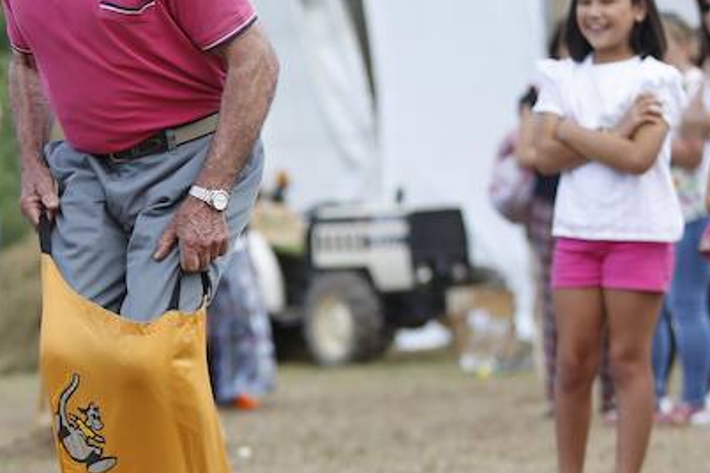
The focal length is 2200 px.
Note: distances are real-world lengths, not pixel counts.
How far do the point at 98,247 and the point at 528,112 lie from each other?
16.0ft

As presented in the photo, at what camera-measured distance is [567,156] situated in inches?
269

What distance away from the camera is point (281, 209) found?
58.7 feet

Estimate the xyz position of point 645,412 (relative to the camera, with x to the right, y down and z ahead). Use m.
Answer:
(0.91, 0.55, 6.93)

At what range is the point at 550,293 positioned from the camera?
10.8 m

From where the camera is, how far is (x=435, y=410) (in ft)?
41.3

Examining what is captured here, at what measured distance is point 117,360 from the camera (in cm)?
478

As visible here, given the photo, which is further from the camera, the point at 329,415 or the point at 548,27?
the point at 548,27

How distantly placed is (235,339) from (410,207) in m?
5.21

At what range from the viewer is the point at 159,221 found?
16.1ft

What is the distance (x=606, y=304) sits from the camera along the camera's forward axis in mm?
6820

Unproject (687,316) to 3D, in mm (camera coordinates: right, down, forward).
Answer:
(1551, 374, 10331)

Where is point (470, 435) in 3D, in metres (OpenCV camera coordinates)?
(0.56, 0.97, 10.77)

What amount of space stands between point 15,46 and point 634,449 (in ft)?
8.87

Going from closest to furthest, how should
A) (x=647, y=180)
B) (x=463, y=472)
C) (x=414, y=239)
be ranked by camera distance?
(x=647, y=180) < (x=463, y=472) < (x=414, y=239)

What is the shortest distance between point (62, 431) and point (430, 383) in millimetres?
10100

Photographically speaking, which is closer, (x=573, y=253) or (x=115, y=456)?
(x=115, y=456)

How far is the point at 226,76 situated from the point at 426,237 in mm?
11868

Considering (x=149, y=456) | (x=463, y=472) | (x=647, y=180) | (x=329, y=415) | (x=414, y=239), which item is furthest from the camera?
(x=414, y=239)

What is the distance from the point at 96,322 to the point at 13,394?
35.0 feet

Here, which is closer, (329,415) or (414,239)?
(329,415)

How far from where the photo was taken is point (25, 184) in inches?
204

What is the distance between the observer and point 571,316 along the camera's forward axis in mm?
6803
